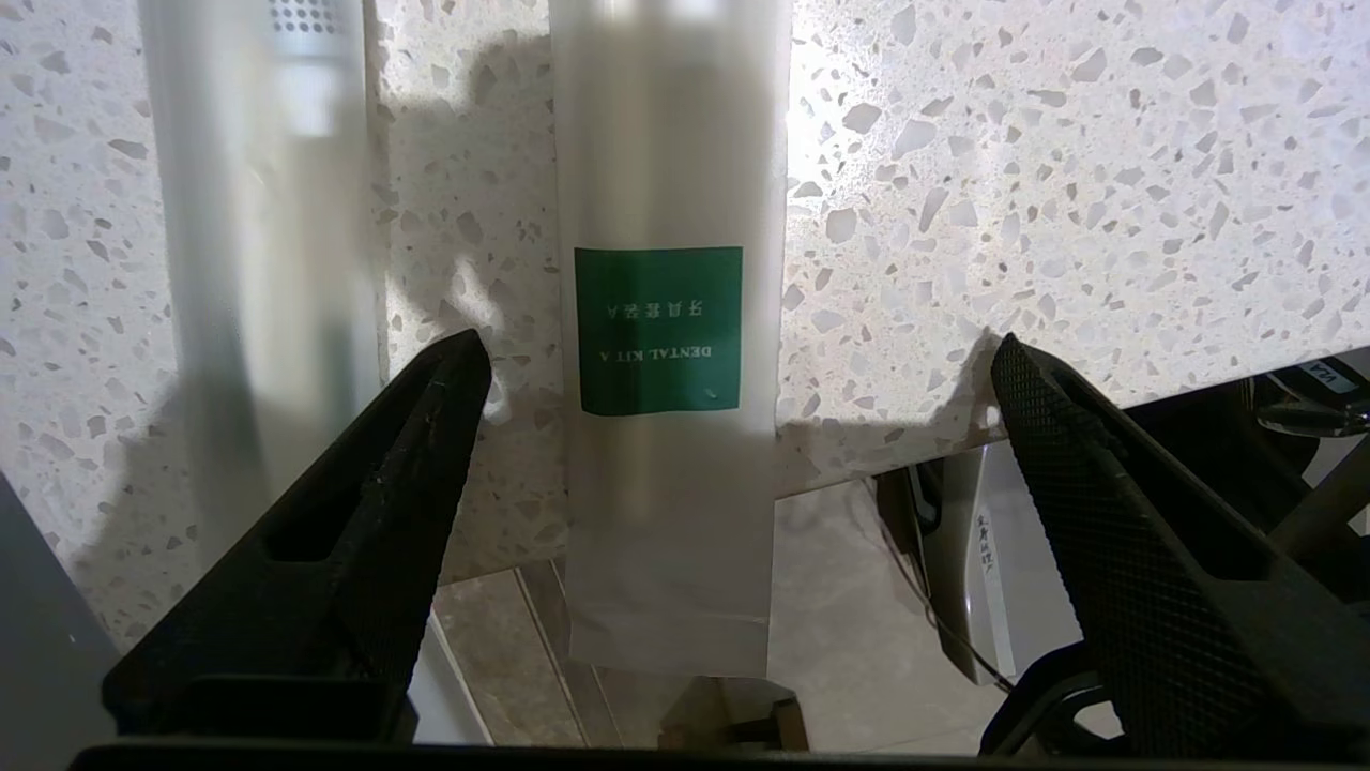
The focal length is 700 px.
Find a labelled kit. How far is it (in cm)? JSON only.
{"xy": [664, 331], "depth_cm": 11.4}
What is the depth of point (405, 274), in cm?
12.3
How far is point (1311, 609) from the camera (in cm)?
6.9
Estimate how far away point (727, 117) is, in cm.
10.5
